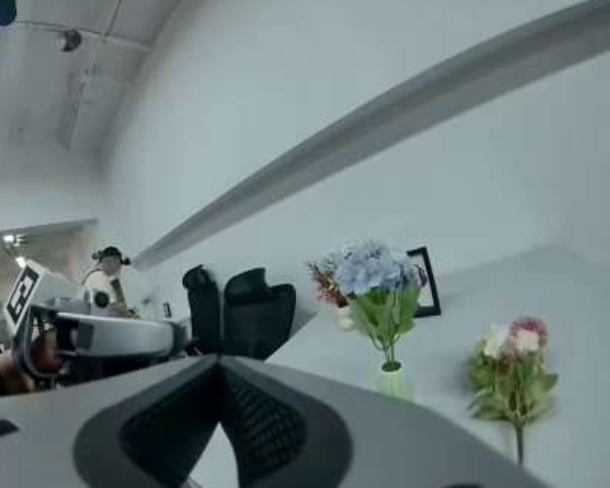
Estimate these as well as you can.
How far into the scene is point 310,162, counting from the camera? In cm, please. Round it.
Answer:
113 cm.
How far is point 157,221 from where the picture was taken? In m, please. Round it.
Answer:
Approximately 1.58 m.
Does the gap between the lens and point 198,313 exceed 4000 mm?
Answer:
no
